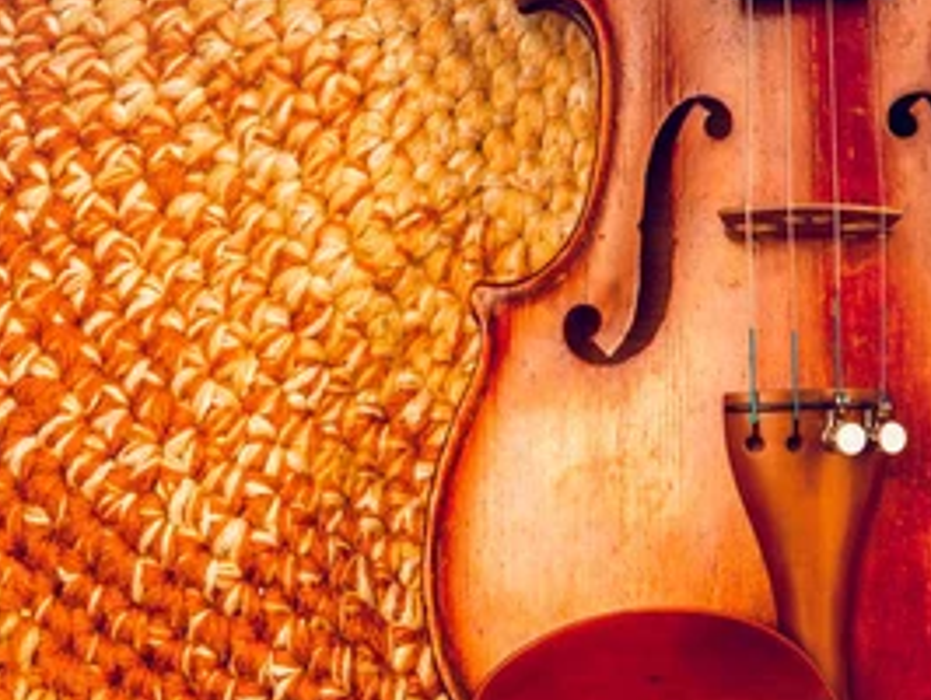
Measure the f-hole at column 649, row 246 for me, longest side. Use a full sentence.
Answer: Measured along its longest side, the f-hole at column 649, row 246 is about 7.4 centimeters.
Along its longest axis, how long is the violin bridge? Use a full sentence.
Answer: Based on the photo, the length of the violin bridge is estimated at 4.6 centimeters.
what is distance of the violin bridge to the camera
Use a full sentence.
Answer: Looking through the camera, the violin bridge is about 76.7 centimeters away.
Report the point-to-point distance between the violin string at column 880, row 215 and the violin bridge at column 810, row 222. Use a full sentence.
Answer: From the violin string at column 880, row 215 to the violin bridge at column 810, row 222 it is 1.8 centimeters.
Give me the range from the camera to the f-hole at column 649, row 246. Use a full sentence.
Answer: The distance from the camera to the f-hole at column 649, row 246 is 76.8 centimeters.
